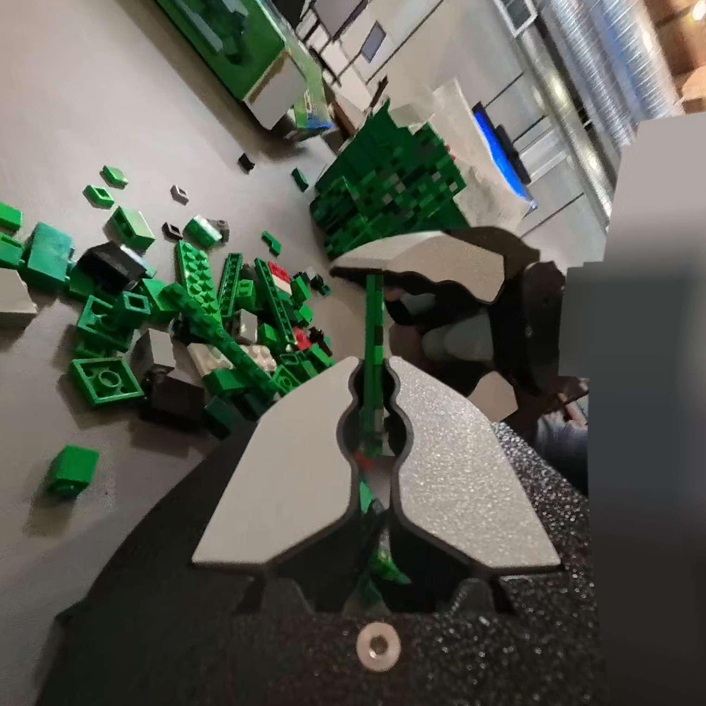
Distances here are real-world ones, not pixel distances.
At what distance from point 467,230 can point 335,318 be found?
0.518ft

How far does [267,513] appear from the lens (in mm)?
70

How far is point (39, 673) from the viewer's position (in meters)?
0.08

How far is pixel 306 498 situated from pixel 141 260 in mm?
151

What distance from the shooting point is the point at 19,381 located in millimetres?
112

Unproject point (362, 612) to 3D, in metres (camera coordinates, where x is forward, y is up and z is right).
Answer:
(0.154, -0.114, 0.005)

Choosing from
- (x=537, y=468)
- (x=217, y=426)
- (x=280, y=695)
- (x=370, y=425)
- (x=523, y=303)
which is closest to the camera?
(x=280, y=695)

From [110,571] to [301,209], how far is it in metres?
0.40

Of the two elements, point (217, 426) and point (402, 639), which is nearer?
point (402, 639)

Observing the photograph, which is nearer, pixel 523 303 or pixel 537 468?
pixel 537 468

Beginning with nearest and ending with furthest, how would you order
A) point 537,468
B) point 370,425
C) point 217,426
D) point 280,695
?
point 280,695
point 537,468
point 370,425
point 217,426

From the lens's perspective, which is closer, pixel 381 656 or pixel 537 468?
pixel 381 656

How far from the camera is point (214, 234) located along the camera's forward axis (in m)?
0.23

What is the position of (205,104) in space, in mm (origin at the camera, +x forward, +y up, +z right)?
(361, 216, -127)

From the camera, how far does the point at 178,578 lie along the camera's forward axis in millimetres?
59

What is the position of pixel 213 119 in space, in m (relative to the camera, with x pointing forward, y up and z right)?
(0.356, 0.201, -0.119)

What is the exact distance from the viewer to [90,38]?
26.6 cm

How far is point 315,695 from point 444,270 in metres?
0.15

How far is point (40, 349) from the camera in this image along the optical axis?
0.12m

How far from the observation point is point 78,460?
4.06 inches

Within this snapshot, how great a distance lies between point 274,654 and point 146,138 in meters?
0.28

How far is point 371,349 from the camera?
0.13 m

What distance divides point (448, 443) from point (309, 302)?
0.736ft
